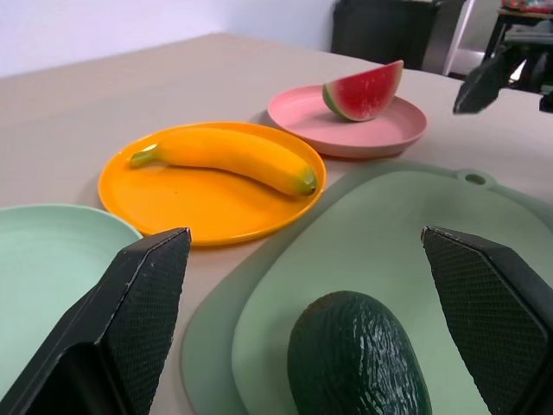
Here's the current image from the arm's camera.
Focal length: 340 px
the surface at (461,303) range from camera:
81 millimetres
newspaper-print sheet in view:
No
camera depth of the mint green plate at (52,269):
216 millimetres
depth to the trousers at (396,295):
No trousers in view
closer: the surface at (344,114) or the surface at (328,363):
The surface at (328,363)
